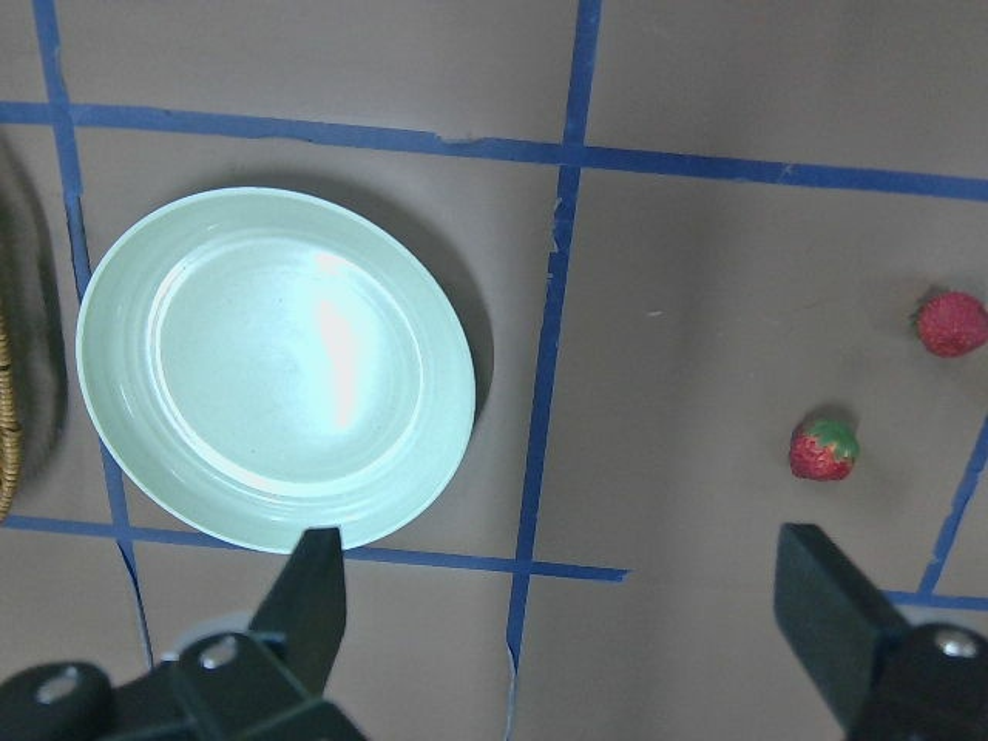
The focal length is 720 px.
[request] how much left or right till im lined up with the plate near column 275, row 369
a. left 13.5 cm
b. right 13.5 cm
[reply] a. left 13.5 cm
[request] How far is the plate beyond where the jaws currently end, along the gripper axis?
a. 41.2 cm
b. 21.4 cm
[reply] b. 21.4 cm
